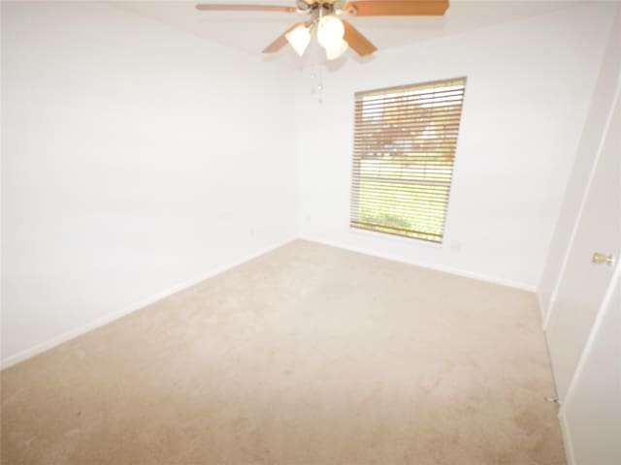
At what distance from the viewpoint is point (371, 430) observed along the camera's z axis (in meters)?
1.27

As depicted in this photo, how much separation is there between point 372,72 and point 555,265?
251 centimetres

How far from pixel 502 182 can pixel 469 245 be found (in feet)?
2.26

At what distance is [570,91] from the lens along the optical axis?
2.00 metres

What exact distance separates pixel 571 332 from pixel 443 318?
0.78 metres

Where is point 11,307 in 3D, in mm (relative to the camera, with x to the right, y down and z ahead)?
(-1891, 475, 1621)

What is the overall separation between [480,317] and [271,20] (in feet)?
9.65

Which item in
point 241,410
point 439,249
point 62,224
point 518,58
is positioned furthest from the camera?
point 439,249

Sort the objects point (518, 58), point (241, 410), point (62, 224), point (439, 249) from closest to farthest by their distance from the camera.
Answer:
point (241, 410) → point (62, 224) → point (518, 58) → point (439, 249)

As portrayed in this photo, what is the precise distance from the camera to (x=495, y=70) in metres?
2.24

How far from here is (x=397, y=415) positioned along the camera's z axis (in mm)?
1341

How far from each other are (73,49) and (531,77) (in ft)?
11.0

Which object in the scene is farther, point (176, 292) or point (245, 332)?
point (176, 292)

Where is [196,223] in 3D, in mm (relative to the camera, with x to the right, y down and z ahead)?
(-1147, -93, 2580)

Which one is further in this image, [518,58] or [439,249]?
[439,249]

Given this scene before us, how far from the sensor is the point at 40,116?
1.57 metres

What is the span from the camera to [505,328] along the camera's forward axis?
197 centimetres

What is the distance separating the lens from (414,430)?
4.15 ft

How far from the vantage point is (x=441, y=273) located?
286 centimetres

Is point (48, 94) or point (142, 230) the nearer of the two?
point (48, 94)

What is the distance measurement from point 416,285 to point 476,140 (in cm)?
151

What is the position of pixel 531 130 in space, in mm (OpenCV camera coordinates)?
(1880, -872, 2186)

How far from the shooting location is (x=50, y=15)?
1533mm
